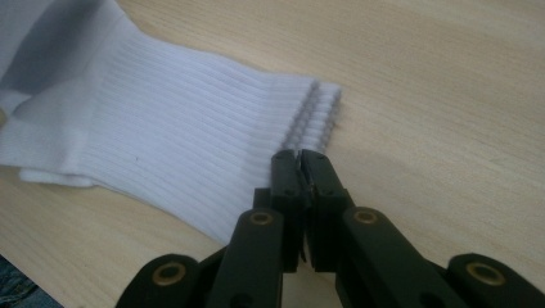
<question>the surface at (x=163, y=63) vs the surface at (x=345, y=141), which is further away</question>
<answer>The farther one is the surface at (x=163, y=63).</answer>
<question>From the camera's viewpoint, is the surface at (x=144, y=137) closer in than the surface at (x=519, y=263)?</question>
<answer>no</answer>
<question>Say the depth of the surface at (x=106, y=281).</question>
<answer>I'd estimate 5.1 in.</answer>
<question>Estimate the camera's range to the surface at (x=62, y=60).</question>
<answer>Close to 5.6 in.</answer>
<question>What distance is the surface at (x=198, y=35) from the camera at?</question>
<answer>Maybe 5.5 in.</answer>
